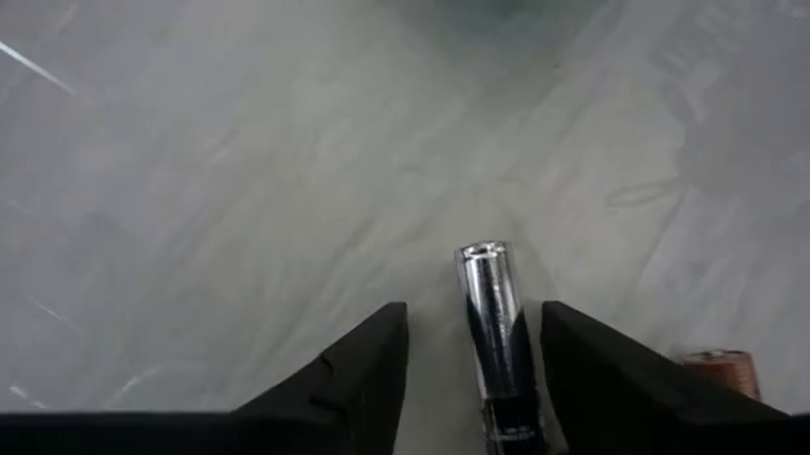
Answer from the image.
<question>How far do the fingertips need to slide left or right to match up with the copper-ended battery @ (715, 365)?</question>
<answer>right: 52 mm</answer>
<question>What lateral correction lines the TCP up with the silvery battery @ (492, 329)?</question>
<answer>right: 3 mm</answer>
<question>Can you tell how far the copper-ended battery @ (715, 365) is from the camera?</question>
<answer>93 mm</answer>
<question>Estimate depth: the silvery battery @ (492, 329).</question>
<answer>92 mm</answer>
